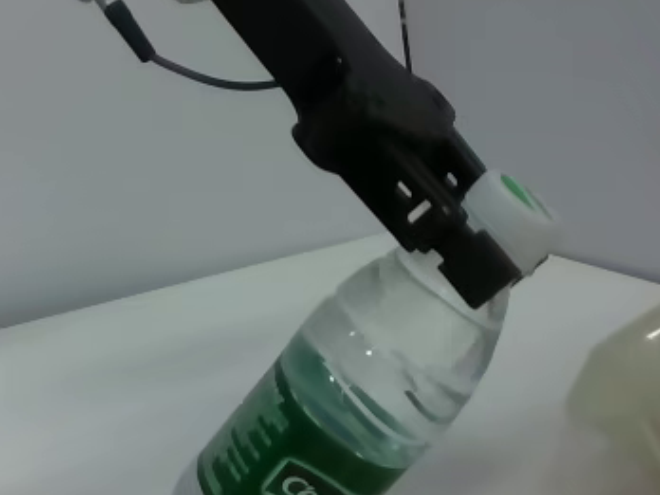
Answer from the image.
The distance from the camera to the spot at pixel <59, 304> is 0.870 meters.
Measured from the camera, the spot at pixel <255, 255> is 0.923 meters away.
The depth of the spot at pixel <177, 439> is 0.588 meters.
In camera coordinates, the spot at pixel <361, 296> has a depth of 0.388 meters.
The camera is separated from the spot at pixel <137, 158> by 0.871 meters.
